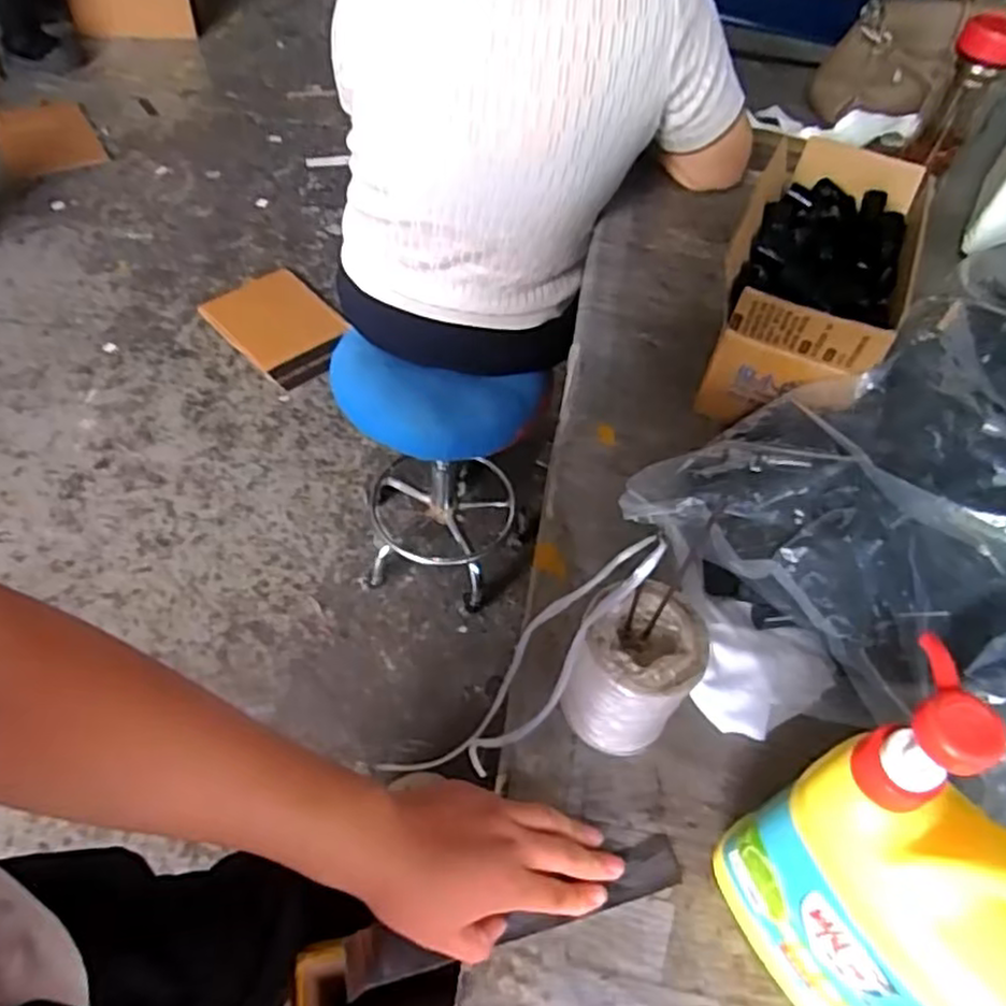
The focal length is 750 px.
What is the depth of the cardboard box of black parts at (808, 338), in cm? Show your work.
Edge pixels: (790, 140), (725, 424)
Real span ≈ 28.3 cm
Apparent span = √((790 − 725)² + (424 − 140)²) = 291 px
Depth = focal length × real span ÷ apparent span = 750 × 28.3 ÷ 291 = 72.9 cm
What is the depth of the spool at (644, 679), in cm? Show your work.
Edge pixels: (685, 601), (582, 741)
Real span ≈ 11.5 cm
Apparent span = √((685 − 582)² + (741 − 601)²) = 174 px
Depth = focal length × real span ÷ apparent span = 750 × 11.5 ÷ 174 = 49.6 cm
